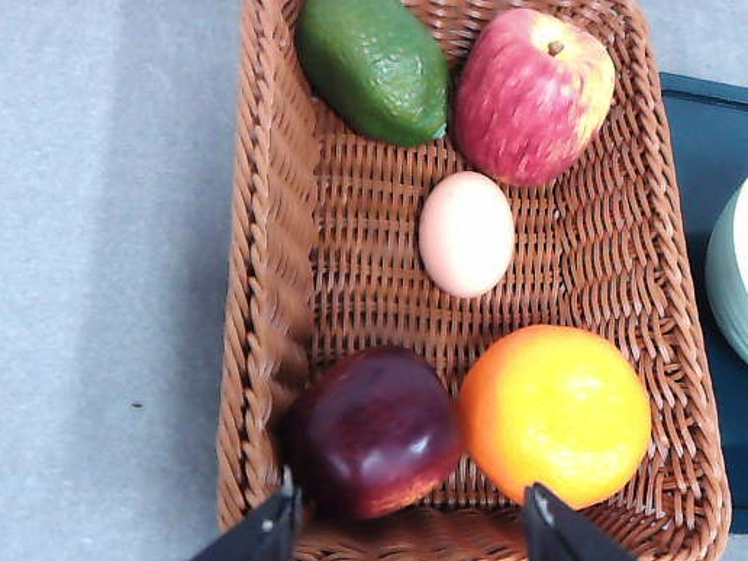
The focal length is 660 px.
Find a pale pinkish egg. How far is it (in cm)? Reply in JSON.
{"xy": [464, 235], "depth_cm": 28.9}
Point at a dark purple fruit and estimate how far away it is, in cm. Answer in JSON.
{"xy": [370, 431], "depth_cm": 22.9}
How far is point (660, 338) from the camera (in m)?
0.292
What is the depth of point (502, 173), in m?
0.318
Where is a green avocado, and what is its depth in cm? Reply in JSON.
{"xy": [373, 65], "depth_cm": 28.8}
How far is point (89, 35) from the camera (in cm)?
32.3
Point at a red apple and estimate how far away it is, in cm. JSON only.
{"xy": [534, 96], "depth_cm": 28.4}
